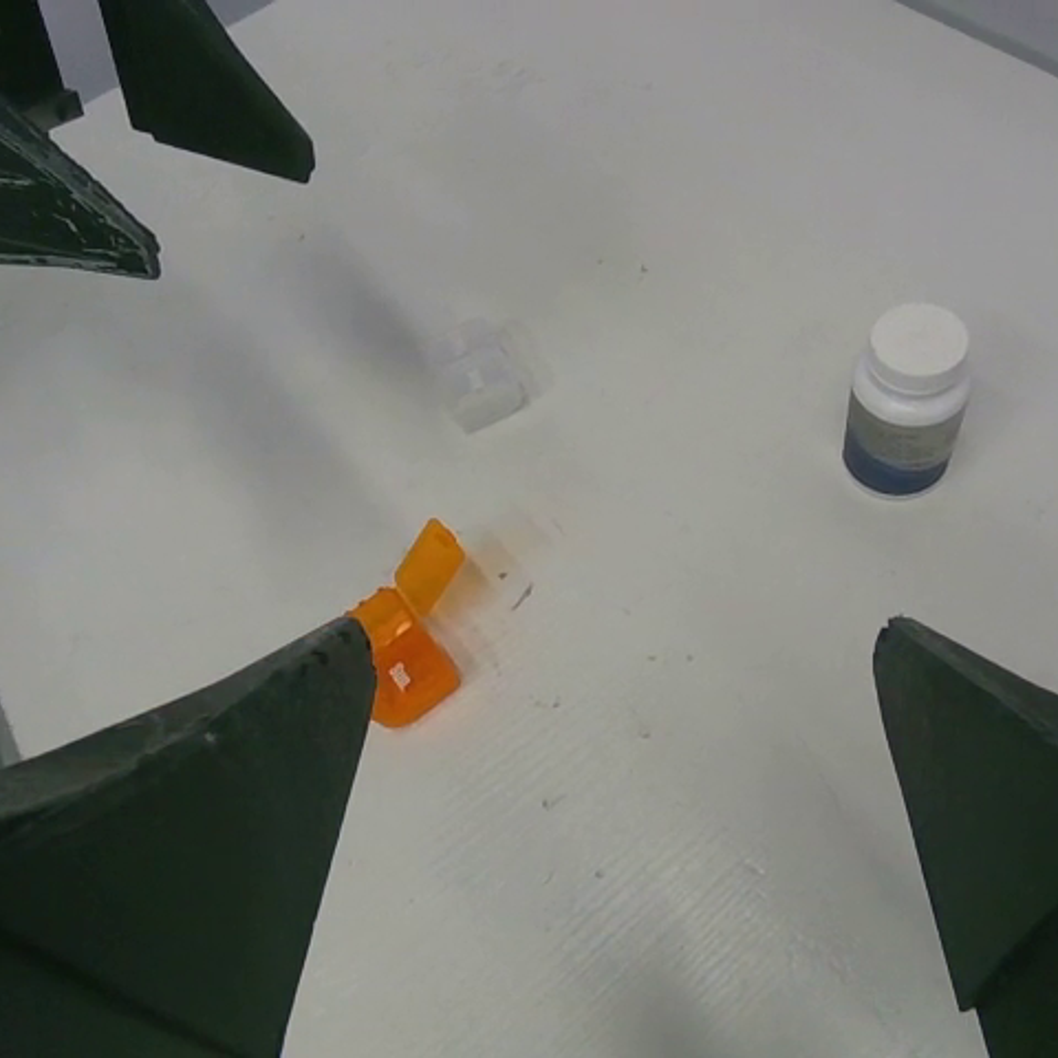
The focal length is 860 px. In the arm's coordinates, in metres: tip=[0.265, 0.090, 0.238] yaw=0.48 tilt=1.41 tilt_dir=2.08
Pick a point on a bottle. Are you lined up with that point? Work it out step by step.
Bottle: pixel (911, 373)
Going straight down, the gripper lands at: (707, 859)
Error right in the image ≈ 0.093 m
Error up in the image ≈ 0.165 m
Image right, in the arm's axes = (cos(yaw), sin(yaw)) = (cos(0.48), sin(0.48)) = (0.887, 0.462)
Image up, in the arm's axes = (-sin(yaw), cos(yaw)) = (-0.462, 0.887)
Move = error right * image right + error up * image up = 0.093 * (0.887, 0.462) + 0.165 * (-0.462, 0.887) = (0.006, 0.189) m
Goal = tip + move = (0.265, 0.090) + (0.006, 0.189) = (0.271, 0.279) m
Length of the move = sqrt(0.006^2 + 0.189^2) = 0.189 m
Lined up (within 0.02 m)? 0.189 >= 0.02, so no
